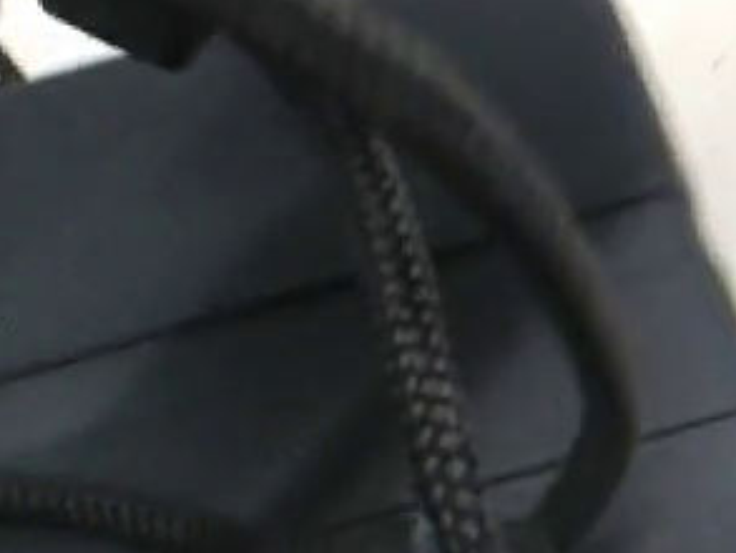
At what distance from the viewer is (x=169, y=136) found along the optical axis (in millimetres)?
212

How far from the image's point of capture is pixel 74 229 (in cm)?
20.5

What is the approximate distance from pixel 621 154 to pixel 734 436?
0.166ft

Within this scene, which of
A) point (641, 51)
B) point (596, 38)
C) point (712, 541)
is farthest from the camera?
point (641, 51)

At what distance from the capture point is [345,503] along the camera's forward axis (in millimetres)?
172

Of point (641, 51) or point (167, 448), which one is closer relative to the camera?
point (167, 448)

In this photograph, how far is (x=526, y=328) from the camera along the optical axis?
0.601ft

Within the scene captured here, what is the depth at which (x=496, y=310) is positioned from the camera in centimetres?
18.5

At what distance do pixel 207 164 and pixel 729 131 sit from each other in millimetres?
121

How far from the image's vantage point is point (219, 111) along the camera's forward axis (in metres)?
0.21

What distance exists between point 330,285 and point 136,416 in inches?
1.35

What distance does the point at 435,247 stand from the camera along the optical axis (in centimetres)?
19.2

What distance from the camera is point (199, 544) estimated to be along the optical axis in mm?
172

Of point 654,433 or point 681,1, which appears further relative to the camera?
point 681,1

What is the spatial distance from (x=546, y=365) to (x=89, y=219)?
0.259 feet

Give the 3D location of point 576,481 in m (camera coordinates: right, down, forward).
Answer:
(0.029, 0.028, 0.168)

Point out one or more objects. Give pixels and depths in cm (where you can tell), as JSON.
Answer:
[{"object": "case", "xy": [56, 297], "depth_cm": 19.9}, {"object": "black cord", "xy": [410, 333]}]

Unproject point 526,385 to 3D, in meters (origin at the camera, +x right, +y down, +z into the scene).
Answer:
(0.023, 0.016, 0.178)
